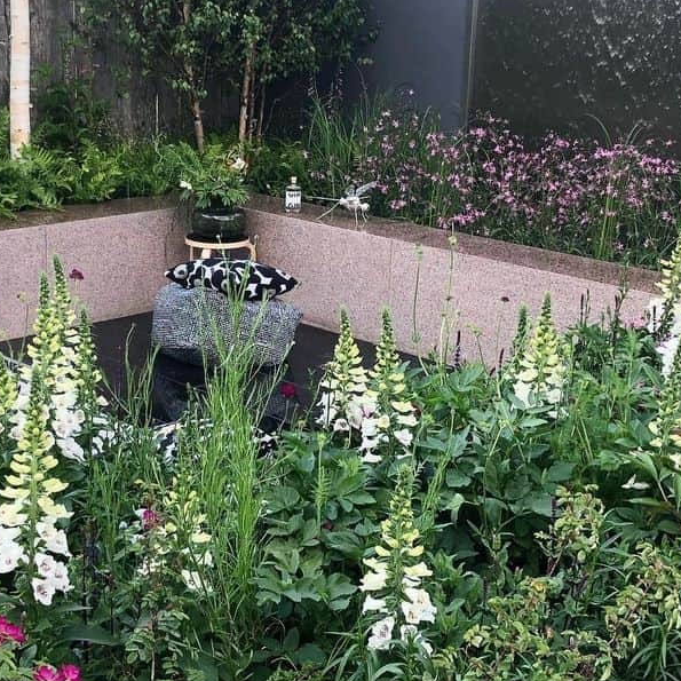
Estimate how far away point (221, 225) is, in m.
6.918
